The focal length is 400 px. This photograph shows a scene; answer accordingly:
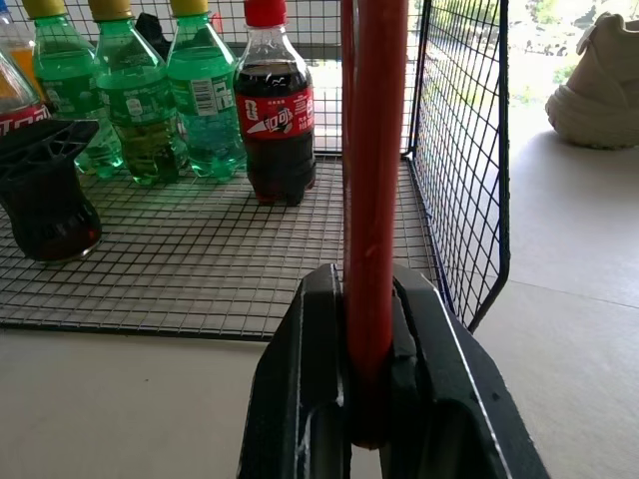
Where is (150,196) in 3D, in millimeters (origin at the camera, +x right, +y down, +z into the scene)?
(-149, -40, 352)

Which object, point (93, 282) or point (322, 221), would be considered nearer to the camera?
point (93, 282)

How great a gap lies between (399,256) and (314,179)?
0.341 feet

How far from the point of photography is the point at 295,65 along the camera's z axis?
0.926ft

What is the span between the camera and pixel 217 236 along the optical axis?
30.1cm

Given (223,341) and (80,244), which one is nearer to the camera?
(223,341)

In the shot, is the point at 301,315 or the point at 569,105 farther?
the point at 569,105

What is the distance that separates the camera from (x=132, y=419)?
0.18 m

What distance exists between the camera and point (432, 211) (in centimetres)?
32.0

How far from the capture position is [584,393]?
0.19 m

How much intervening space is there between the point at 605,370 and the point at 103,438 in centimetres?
24.6

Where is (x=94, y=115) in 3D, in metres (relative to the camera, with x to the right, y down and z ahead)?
(-0.196, -0.111, 0.345)

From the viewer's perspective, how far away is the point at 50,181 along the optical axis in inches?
9.70

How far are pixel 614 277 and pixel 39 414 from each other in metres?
0.34

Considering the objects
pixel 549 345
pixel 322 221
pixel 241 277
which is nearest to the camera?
pixel 549 345

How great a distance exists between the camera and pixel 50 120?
0.793ft

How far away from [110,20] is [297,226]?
20.8 centimetres

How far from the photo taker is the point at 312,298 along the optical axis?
0.07 metres

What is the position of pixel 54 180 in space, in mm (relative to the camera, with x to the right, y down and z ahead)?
(-167, -39, 248)

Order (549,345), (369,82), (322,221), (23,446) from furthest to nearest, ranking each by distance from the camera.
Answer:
(322,221) → (549,345) → (23,446) → (369,82)

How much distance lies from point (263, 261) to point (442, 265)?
0.12m

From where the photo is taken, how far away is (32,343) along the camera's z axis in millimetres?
222

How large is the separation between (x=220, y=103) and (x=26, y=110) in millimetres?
136
